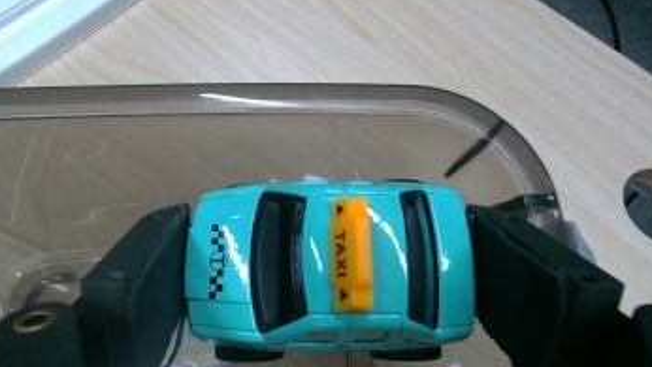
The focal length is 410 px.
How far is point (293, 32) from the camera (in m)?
0.277
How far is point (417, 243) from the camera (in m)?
0.079
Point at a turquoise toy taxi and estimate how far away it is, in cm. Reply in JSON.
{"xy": [328, 260], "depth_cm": 7.7}
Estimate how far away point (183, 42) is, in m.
0.270
